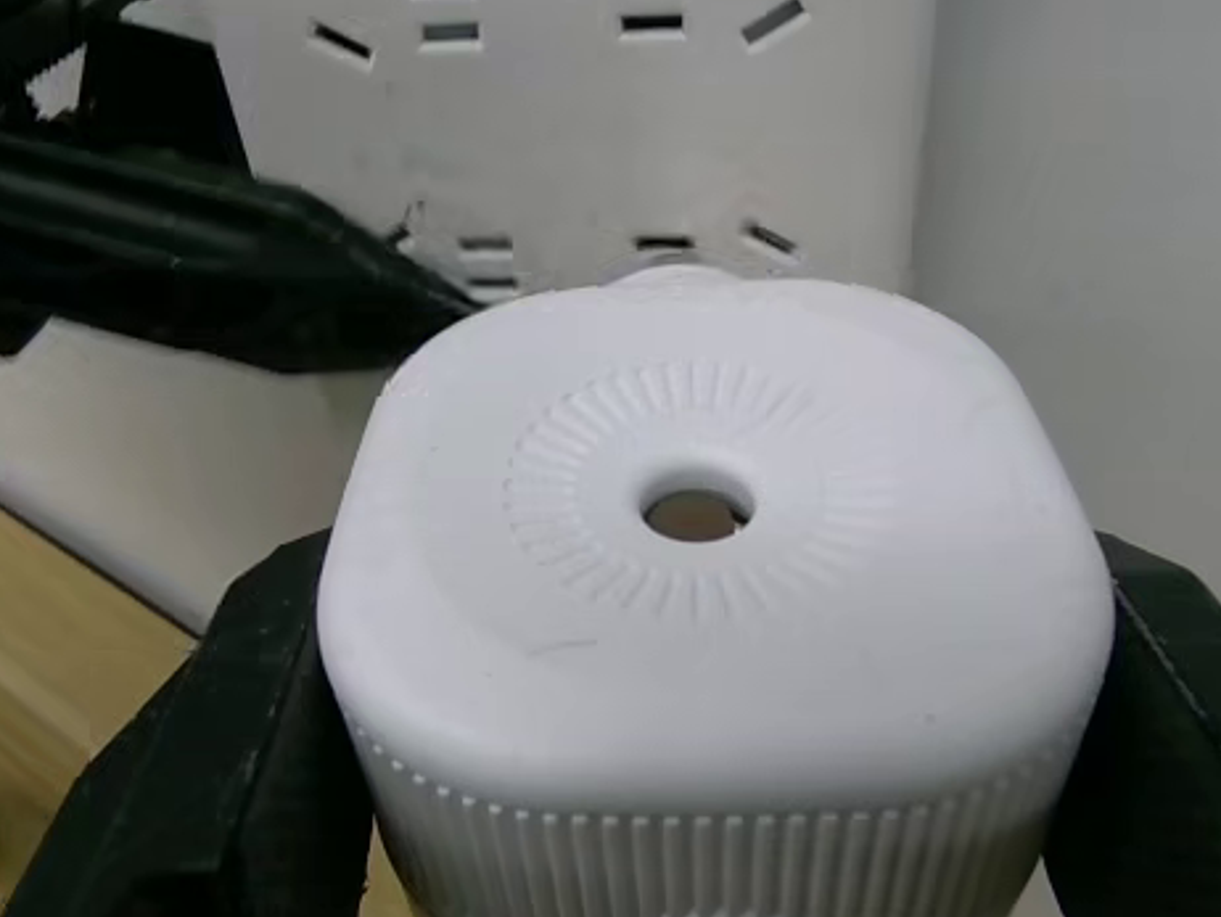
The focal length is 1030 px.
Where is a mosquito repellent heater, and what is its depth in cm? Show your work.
Position in the image: (717, 611)
Edges: (326, 663), (1103, 663)
Size in pixels = 1103 - 326 = 777 px
True size ~ 5.1 cm
Distance from the camera = focal length * true size / size in pixels = 1030 * 5.1 / 777 = 6.8 cm
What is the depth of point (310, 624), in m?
0.075
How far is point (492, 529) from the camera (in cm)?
7.4
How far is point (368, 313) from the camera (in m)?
0.146
